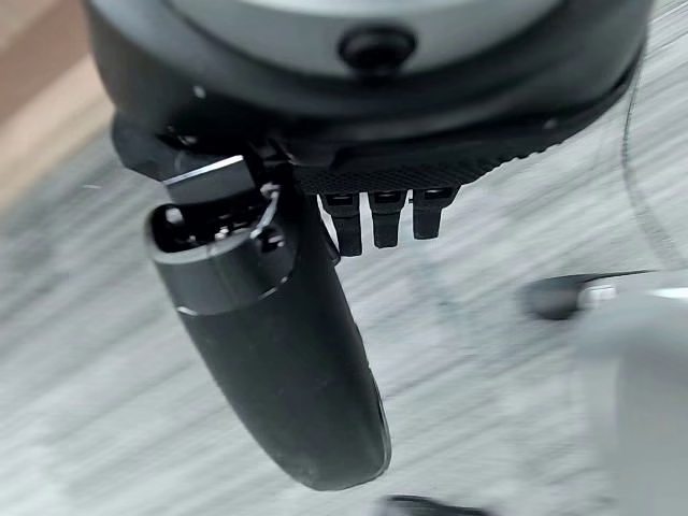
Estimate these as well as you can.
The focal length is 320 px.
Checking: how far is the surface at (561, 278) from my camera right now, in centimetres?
53.3 centimetres
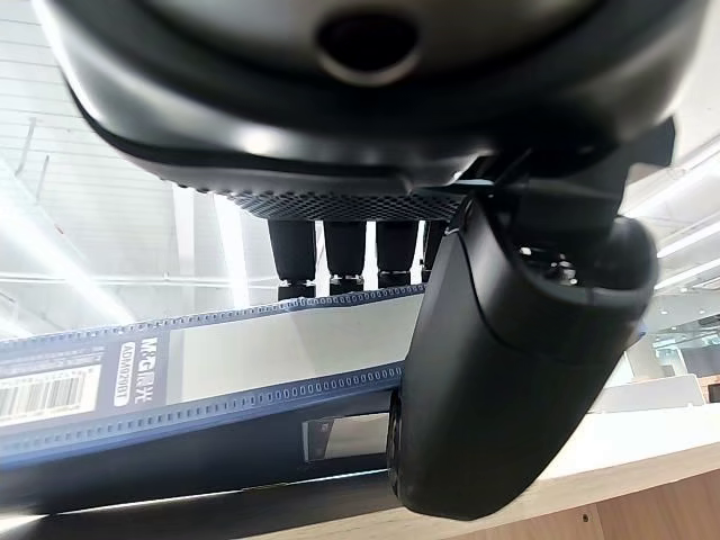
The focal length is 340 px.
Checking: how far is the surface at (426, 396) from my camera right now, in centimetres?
8.0 centimetres
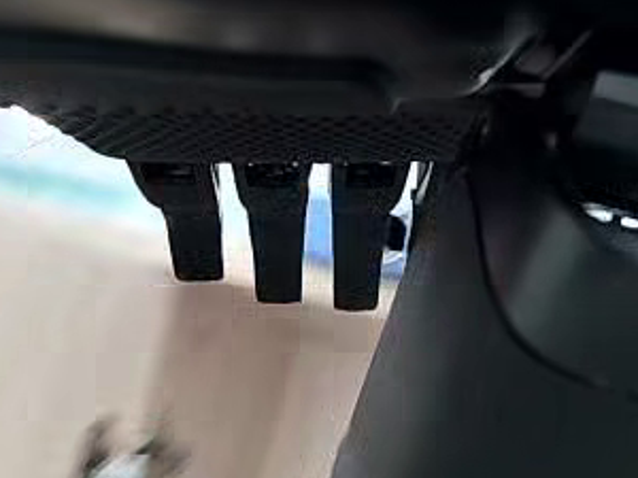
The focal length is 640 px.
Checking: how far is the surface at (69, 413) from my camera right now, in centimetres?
30.3 centimetres
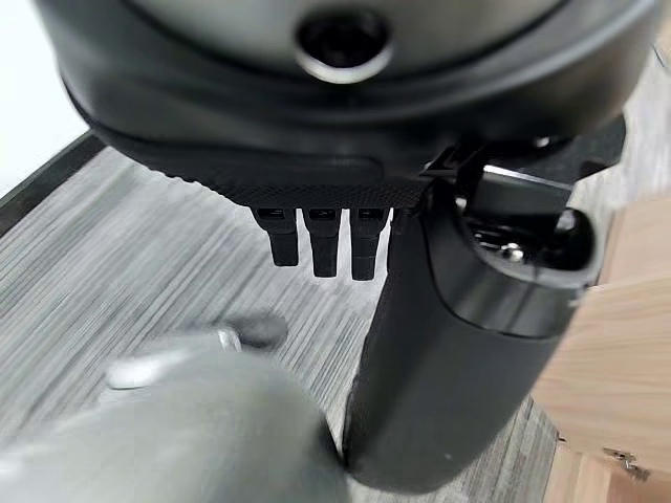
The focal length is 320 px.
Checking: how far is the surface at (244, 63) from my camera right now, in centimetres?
4.4 centimetres
